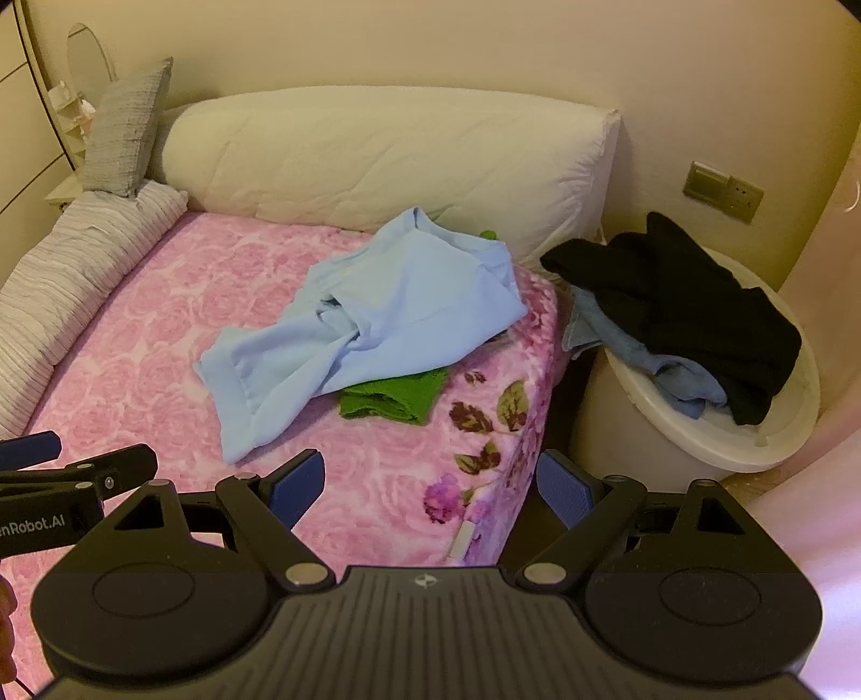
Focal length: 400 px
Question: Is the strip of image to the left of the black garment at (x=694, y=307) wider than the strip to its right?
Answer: Yes.

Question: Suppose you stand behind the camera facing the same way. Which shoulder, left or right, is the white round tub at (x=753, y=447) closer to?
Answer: Right.

